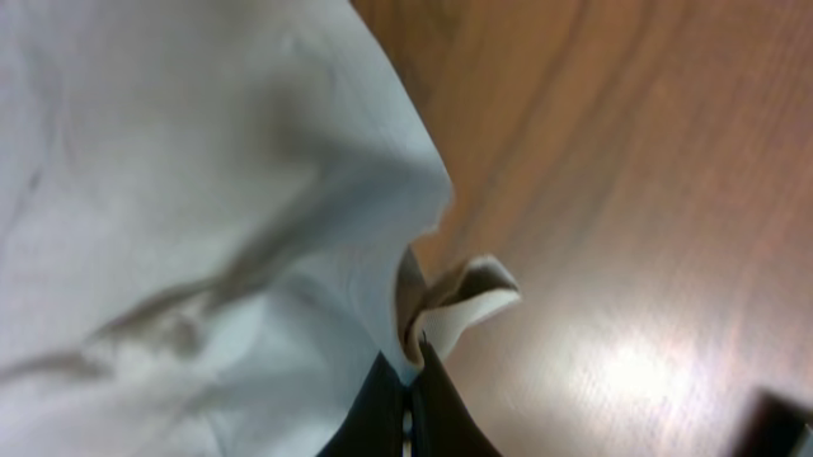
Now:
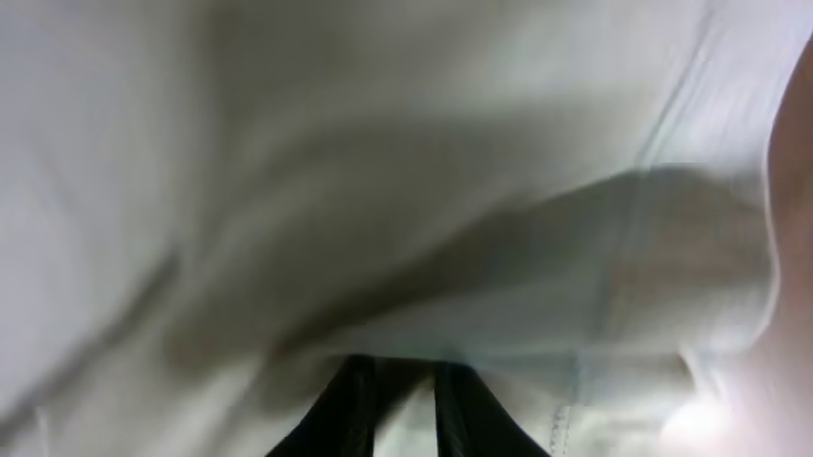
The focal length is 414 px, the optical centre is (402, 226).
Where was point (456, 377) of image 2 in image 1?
on the gripper
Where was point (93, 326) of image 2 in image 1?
[118, 292]
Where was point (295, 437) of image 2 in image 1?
on the gripper
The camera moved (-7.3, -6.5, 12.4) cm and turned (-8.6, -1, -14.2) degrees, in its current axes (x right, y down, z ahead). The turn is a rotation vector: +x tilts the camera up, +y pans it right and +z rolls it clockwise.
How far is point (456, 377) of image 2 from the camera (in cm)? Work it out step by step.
In image 1: it moves with the camera, so can't triangulate
Depth by eye: about 7.6 cm
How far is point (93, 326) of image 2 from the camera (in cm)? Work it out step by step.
In image 1: (118, 292)
Lens distortion: small
Without the rotation = (118, 292) rotated by (8.6, 1, 14.2) degrees = (129, 160)
Disparity in y = 160 - 326 = -166 px
Pixels from centre = 160 - 226 = -66 px
Depth = (focal length * move down - pixels from centre * move ahead) / disparity = (414 * (-6.5) - (-66) * 12.4) / (-166) = (-2691 - (-818.4)) / (-166) = -1872.6 / (-166) = 11.3 cm
